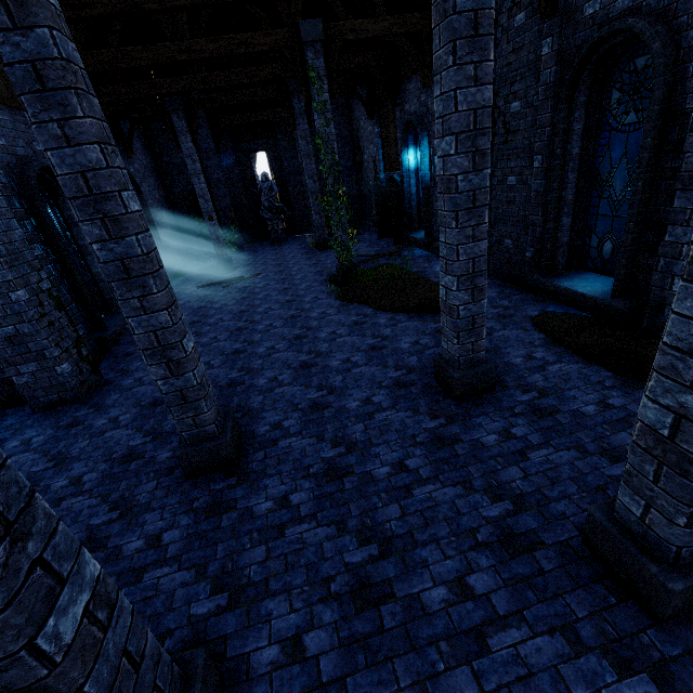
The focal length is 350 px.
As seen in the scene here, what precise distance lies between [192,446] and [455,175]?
4.71 meters

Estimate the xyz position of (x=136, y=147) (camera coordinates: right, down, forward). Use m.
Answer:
(-9.83, -9.32, 16.25)

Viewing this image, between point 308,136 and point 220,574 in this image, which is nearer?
point 220,574

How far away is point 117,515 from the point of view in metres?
4.40

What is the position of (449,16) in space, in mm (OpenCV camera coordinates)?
(1022, -3258, 3424)

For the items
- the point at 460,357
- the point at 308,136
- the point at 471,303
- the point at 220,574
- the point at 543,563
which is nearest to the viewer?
the point at 543,563

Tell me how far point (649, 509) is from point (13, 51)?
6049mm

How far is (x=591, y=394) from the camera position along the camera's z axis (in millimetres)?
5012

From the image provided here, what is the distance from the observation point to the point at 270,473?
4.63 metres

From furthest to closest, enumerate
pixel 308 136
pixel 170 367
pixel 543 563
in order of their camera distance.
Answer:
pixel 308 136 → pixel 170 367 → pixel 543 563

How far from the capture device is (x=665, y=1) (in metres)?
4.72

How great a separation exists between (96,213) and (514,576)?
5141mm

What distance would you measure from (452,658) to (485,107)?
5.17m

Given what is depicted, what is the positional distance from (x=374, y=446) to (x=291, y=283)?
938 centimetres

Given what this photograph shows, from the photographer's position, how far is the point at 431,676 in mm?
2576

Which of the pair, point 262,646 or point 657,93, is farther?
point 657,93

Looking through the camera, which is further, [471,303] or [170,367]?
[471,303]

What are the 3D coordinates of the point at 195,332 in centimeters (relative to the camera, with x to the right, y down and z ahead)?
(-430, -39, 988)

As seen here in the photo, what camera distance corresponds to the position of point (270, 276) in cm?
1447

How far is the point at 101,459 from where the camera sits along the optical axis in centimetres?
546

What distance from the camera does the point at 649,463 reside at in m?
2.44

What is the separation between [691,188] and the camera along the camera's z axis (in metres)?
4.89

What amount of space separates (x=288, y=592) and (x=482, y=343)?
12.9 feet
